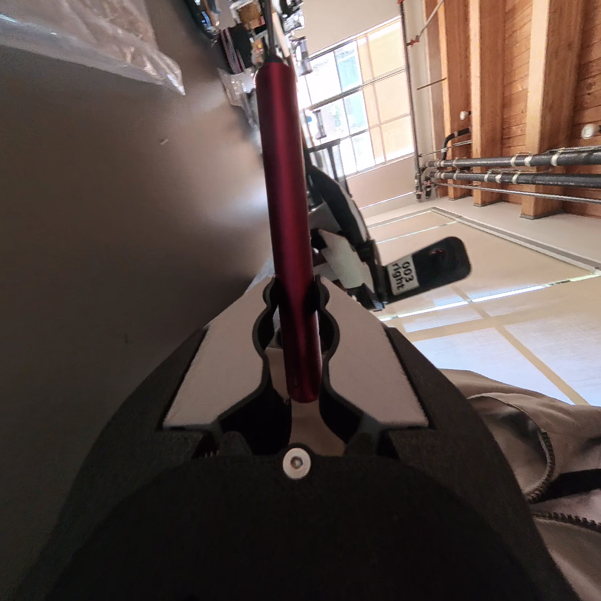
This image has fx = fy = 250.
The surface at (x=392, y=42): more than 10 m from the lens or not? no
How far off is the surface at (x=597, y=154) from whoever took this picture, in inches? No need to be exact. 78 in
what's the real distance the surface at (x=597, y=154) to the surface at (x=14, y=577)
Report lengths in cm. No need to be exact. 330 cm
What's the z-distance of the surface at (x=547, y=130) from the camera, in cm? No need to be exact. 274 cm
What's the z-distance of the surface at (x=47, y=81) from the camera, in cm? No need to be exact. 11 cm
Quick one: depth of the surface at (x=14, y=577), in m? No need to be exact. 0.07 m
